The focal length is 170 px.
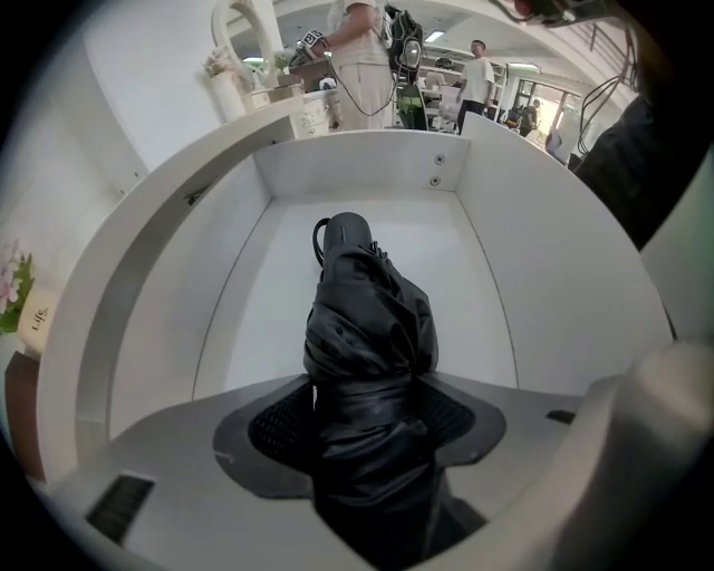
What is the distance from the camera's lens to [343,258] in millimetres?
103

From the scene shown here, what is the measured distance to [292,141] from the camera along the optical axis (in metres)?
0.17

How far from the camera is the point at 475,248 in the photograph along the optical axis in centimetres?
16.6

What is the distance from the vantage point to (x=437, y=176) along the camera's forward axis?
0.19 m

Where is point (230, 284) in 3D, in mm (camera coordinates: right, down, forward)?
(-145, -2, 162)

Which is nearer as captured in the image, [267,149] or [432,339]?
[432,339]

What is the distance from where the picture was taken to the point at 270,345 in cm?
13.2

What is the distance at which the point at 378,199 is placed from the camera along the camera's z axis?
8.35 inches

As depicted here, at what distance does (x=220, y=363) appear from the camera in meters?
0.12

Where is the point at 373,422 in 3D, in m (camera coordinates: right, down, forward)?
(0.007, 0.070, 0.073)

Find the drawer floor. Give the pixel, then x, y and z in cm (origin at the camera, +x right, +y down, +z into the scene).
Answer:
(474, 291), at (11.0, 0.5, 14.3)

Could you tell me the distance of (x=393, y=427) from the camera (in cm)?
7.2

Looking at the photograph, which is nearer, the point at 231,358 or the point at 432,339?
the point at 432,339

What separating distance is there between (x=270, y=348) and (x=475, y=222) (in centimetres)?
25.8

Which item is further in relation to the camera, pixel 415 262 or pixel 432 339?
pixel 415 262

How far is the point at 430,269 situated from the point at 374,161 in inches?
6.12

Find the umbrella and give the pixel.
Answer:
(367,317)

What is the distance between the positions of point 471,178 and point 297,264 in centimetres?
23.7

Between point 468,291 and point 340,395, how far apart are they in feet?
0.46
